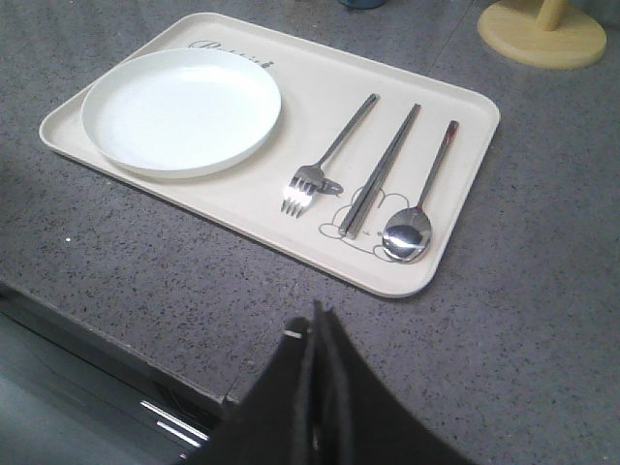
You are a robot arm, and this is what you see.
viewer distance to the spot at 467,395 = 31 cm
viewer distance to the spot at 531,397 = 31 cm
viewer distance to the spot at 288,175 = 42 cm
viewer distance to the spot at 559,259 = 38 cm
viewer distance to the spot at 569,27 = 58 cm
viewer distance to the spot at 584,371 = 32 cm
